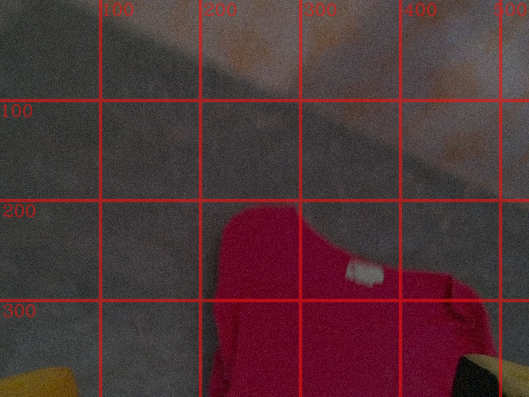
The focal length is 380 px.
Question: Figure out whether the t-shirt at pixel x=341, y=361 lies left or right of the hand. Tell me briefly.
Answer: From what I can see, right.

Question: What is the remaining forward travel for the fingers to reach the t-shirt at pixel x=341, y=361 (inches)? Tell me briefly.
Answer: Approx. 5.9 in.

